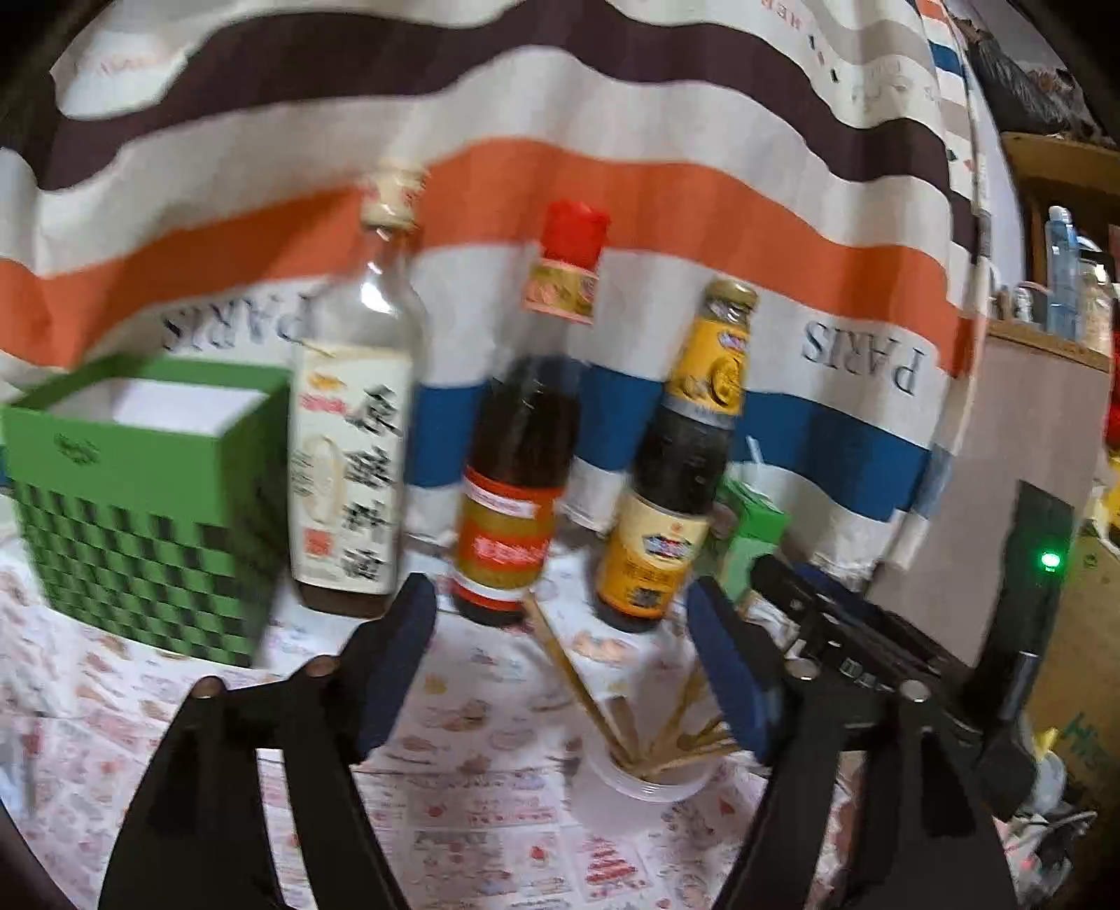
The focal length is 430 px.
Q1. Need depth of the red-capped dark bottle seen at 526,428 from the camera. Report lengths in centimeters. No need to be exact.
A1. It's 23 cm away.

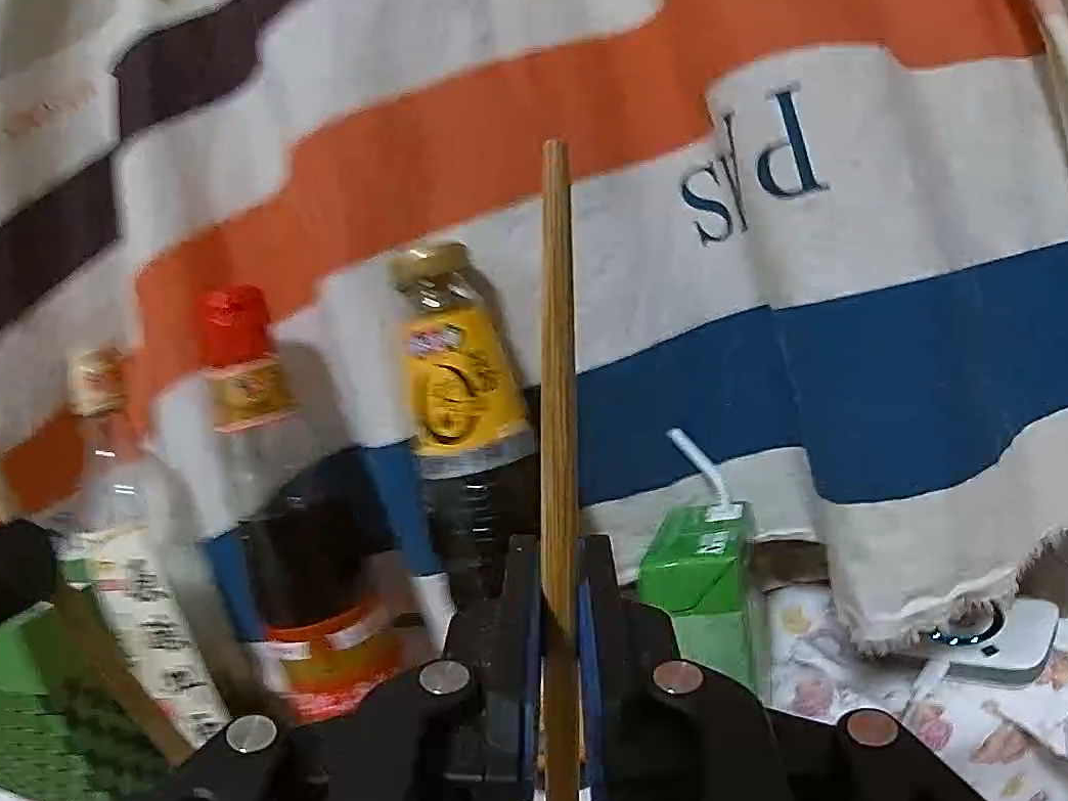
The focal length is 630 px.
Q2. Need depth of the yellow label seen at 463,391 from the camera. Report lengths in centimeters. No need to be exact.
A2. It's 23 cm away.

